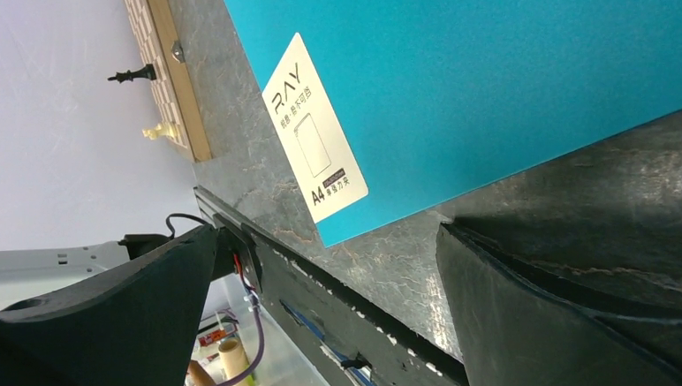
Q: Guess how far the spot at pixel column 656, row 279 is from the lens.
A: 9.4 centimeters
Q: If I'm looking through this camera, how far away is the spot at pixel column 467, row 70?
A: 11.4 centimeters
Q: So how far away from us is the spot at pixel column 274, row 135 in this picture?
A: 28.4 centimeters
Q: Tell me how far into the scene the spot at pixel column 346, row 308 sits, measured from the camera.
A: 26.4 centimeters
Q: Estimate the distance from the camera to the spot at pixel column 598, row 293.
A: 8.3 centimeters
